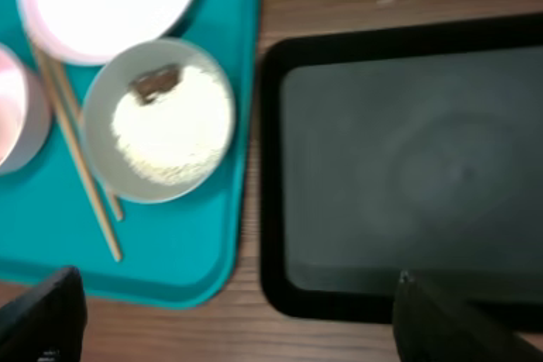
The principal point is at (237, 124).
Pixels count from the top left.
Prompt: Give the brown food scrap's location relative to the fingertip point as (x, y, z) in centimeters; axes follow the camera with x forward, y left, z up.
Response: (26.1, 6.4, 6.7)

